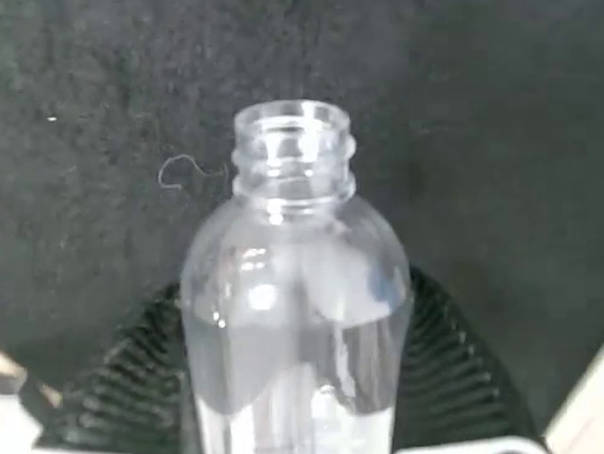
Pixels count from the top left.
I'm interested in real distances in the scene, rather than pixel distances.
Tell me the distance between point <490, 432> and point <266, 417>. ~4.4 cm
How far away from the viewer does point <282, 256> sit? ~10.6 cm
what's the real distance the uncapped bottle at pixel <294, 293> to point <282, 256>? ~0.7 cm
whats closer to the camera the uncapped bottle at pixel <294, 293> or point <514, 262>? the uncapped bottle at pixel <294, 293>
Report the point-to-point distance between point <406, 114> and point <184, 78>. ~5.5 cm
